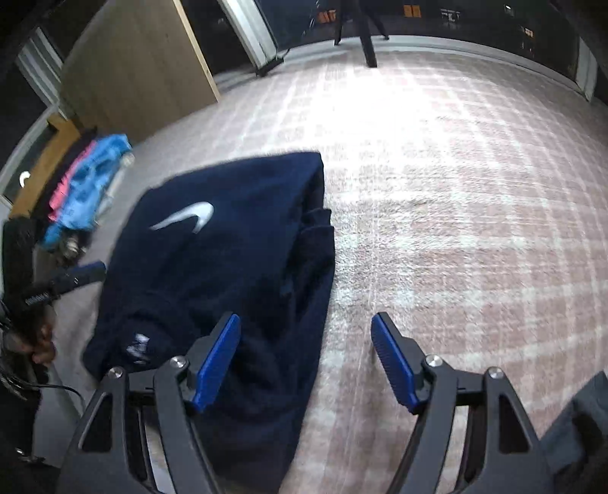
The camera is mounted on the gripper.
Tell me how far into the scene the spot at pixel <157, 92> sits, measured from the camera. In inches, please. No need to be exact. 14 in
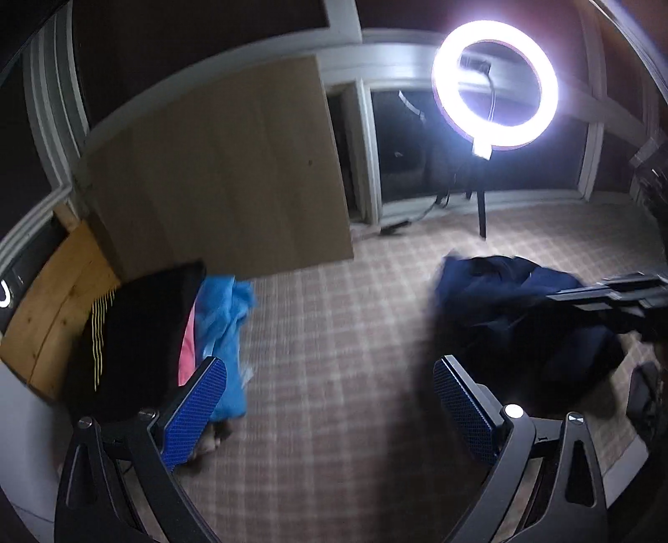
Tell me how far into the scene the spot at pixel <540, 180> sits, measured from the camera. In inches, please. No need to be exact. 21 in
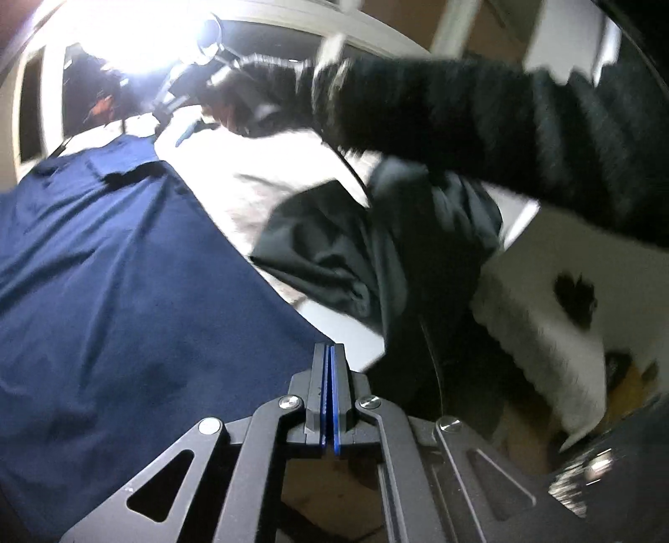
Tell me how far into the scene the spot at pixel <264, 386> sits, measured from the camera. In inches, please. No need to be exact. 6 in
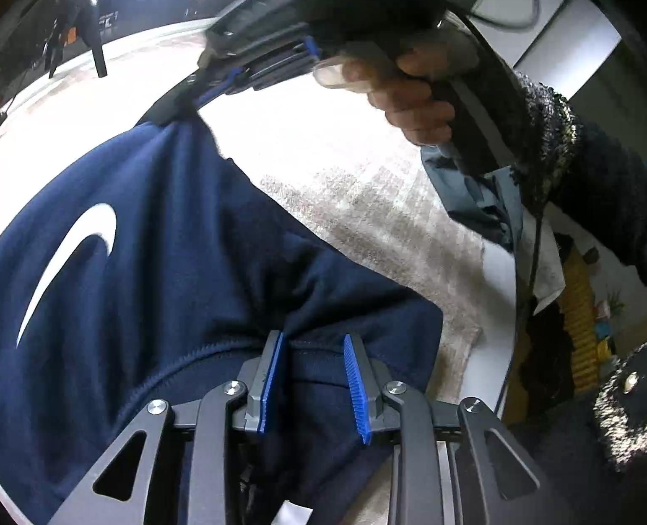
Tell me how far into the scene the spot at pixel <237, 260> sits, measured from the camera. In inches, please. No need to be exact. 5 in
